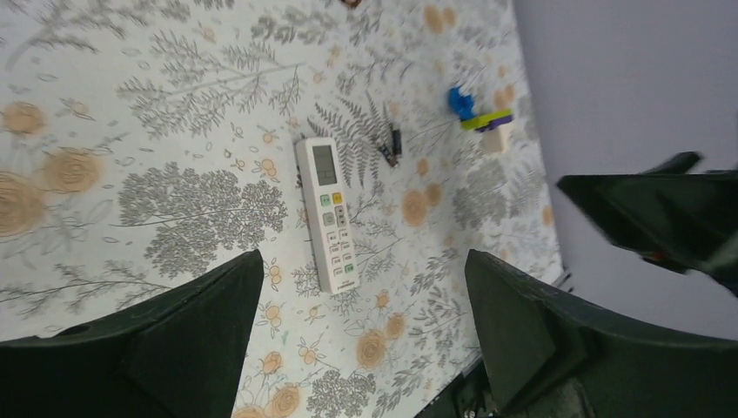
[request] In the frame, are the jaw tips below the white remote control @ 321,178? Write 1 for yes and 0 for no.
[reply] 1
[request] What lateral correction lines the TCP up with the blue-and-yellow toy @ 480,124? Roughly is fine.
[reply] 15 centimeters to the right
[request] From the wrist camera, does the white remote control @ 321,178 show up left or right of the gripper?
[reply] left
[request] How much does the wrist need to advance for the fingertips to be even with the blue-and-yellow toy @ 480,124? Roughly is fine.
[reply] 35 centimeters
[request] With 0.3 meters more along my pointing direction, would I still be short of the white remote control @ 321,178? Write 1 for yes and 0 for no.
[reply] 0
